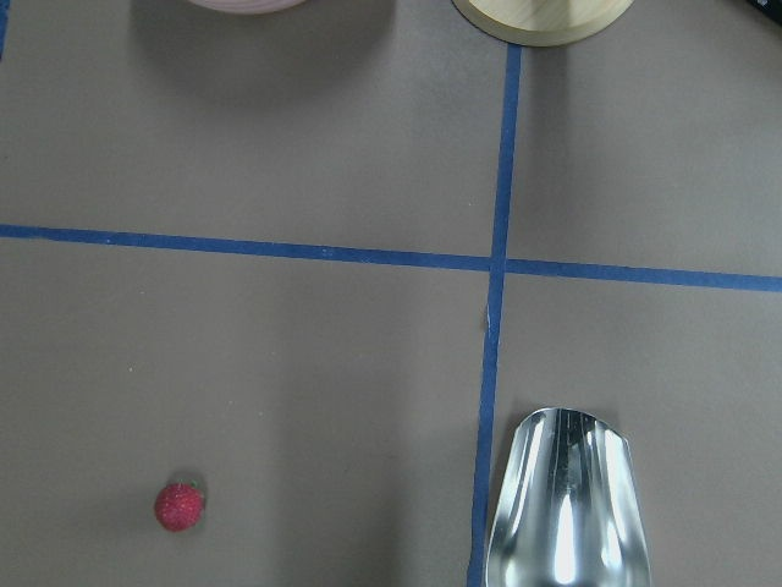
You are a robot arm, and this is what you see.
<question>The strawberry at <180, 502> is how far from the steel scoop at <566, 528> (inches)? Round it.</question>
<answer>10</answer>
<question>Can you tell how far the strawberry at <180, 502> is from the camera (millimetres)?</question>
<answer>380</answer>
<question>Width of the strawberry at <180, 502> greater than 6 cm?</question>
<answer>No.</answer>
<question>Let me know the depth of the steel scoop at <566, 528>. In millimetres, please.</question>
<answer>356</answer>
